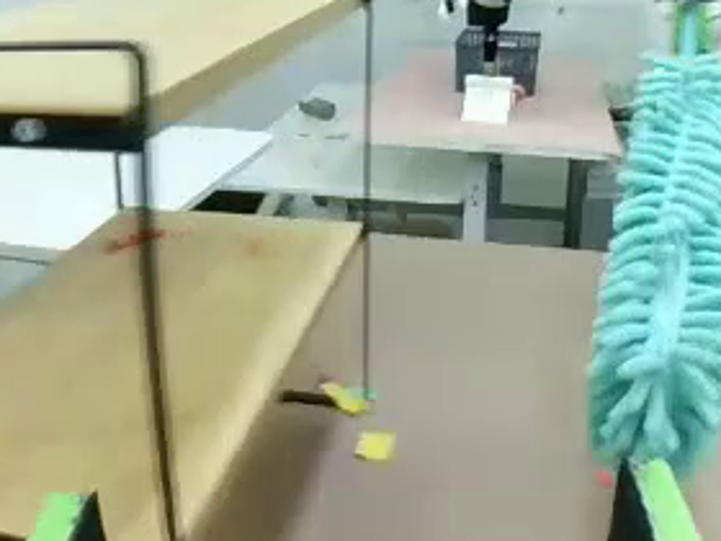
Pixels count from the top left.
camera proximity point [55, 78] vs point [500, 39]: Point [55, 78].
closest between point [397, 403] and point [513, 485]: Point [513, 485].
sensor-to-point [14, 1] distance: 211.1 centimetres.
closer to camera (point [348, 382] vs point [209, 150]): Point [348, 382].
